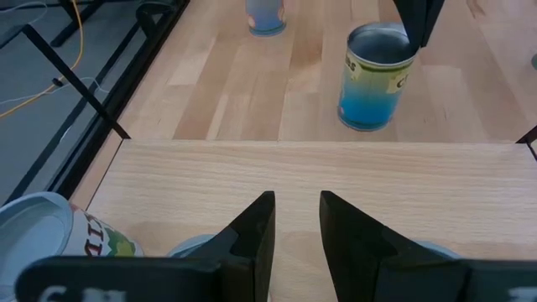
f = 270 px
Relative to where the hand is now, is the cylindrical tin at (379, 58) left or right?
Right
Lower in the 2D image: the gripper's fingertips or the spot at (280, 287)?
The spot at (280, 287)
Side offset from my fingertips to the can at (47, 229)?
Left 147 mm
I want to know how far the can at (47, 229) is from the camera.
164 mm
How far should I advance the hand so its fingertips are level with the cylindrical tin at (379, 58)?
171 mm
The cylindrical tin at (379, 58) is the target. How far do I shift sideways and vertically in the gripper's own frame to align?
Right 90 mm, then up 53 mm
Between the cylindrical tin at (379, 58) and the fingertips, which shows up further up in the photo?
The cylindrical tin at (379, 58)
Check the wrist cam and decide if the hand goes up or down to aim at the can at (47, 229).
Down
